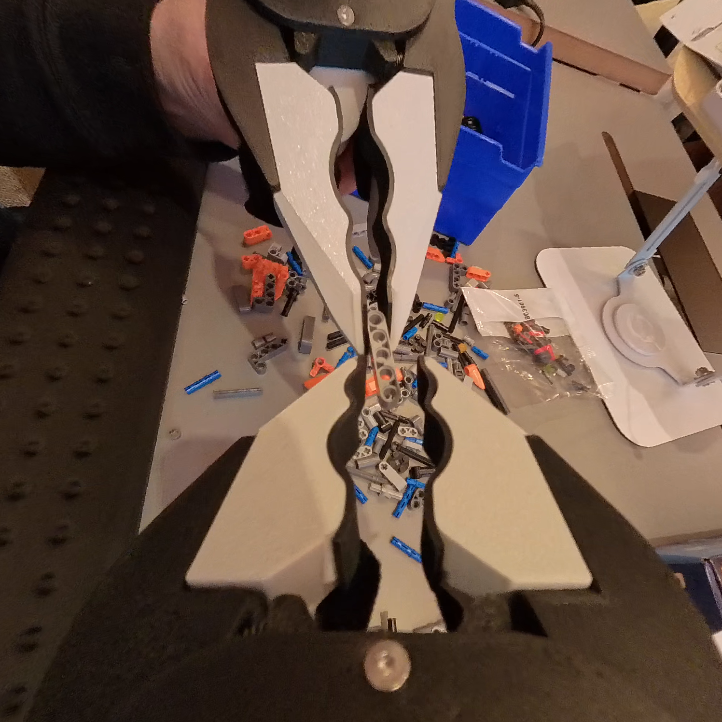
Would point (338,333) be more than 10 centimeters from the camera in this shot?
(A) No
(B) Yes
(B) Yes
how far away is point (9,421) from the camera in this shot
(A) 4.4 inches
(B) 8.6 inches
(B) 8.6 inches
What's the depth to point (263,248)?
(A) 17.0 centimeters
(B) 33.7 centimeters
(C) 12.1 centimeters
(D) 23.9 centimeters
(B) 33.7 centimeters
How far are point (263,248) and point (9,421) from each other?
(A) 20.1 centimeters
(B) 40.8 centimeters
(A) 20.1 centimeters
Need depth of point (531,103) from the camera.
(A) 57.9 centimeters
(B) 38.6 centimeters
(B) 38.6 centimeters
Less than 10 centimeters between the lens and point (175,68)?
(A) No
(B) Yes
(A) No
